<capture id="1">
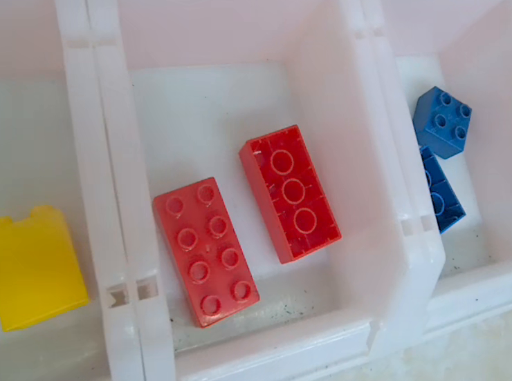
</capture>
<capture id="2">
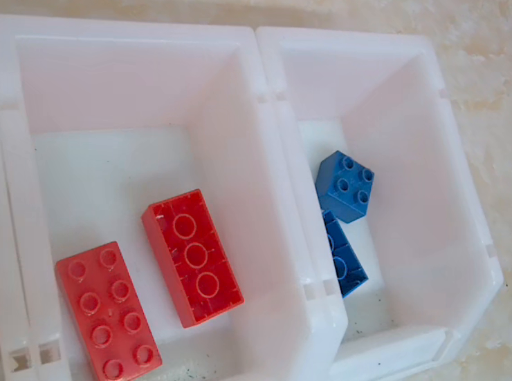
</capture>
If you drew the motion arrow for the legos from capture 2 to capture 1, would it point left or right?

right

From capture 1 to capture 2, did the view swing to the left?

no

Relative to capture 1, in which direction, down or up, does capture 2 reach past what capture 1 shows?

up

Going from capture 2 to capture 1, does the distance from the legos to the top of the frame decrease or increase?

decrease

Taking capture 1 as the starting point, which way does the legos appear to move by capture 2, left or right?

left

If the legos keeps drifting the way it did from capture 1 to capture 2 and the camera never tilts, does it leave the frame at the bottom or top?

bottom

